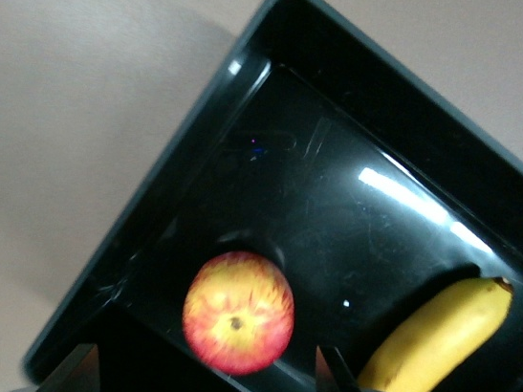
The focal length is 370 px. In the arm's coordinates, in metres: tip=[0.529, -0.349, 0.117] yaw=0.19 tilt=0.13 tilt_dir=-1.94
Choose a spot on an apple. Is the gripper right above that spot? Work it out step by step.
Apple: at (239, 300)
Going straight down, the gripper lands at: (220, 309)
Offset right in the image ≈ 0.012 m
Offset up in the image ≈ 0.006 m
Image right, in the arm's axes = (cos(yaw), sin(yaw)) = (cos(0.19), sin(0.19)) = (0.982, 0.189)
Image up, in the arm's axes = (-sin(yaw), cos(yaw)) = (-0.189, 0.982)
Move = offset right × image right + offset up × image up = 0.012 × (0.982, 0.189) + 0.006 × (-0.189, 0.982) = (0.011, 0.008) m
Goal = tip + move = (0.529, -0.349) + (0.011, 0.008) = (0.540, -0.341) m
Distance to move = √(0.011² + 0.008²) = 0.014 m
Lined up (within 0.02 m)? 0.014 < 0.02, so yes
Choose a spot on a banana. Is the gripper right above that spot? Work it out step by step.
Banana: at (451, 326)
Going straight down, the gripper lands at: (220, 309)
Offset right in the image ≈ 0.152 m
Offset up in the image ≈ -0.024 m
Image right, in the arm's axes = (cos(yaw), sin(yaw)) = (cos(0.19), sin(0.19)) = (0.982, 0.189)
Image up, in the arm's axes = (-sin(yaw), cos(yaw)) = (-0.189, 0.982)
Move = offset right × image right + offset up × image up = 0.152 × (0.982, 0.189) + (-0.024) × (-0.189, 0.982) = (0.154, 0.005) m
Goal = tip + move = (0.529, -0.349) + (0.154, 0.005) = (0.683, -0.344) m
Distance to move = √(0.154² + 0.005²) = 0.154 m
Lined up (within 0.02 m)? 0.154 ≥ 0.02, so no
